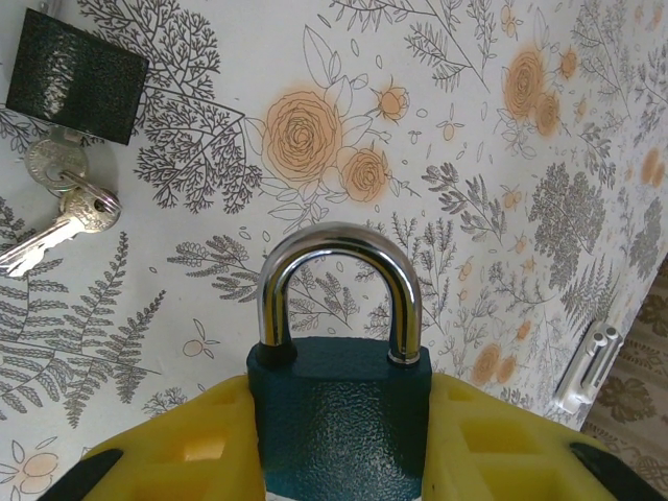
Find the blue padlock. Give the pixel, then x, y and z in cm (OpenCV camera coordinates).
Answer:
(339, 412), at (0.0, 3.1, 7.8)

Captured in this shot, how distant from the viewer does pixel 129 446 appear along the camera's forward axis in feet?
0.21

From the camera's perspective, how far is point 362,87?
19.1cm

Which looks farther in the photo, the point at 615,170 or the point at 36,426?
the point at 615,170

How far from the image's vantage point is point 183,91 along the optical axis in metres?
0.15

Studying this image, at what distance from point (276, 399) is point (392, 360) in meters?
0.03

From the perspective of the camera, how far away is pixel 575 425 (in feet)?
1.79

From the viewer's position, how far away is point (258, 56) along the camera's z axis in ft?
0.52

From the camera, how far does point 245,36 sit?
0.15 m

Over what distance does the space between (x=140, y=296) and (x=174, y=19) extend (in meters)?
0.10

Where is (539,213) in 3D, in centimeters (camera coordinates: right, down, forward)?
(16.2, -3.0, 32.6)

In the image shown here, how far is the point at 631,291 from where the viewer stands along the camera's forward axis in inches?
21.02

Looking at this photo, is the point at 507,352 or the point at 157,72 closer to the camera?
the point at 157,72

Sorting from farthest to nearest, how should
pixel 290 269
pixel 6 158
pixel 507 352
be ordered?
pixel 507 352
pixel 6 158
pixel 290 269

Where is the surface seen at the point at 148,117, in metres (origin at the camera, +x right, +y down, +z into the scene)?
(-0.066, -0.047, 0.142)

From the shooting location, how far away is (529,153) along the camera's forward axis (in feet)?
0.96

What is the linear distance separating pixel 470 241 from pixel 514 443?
22.6 centimetres

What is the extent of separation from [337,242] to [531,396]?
434mm
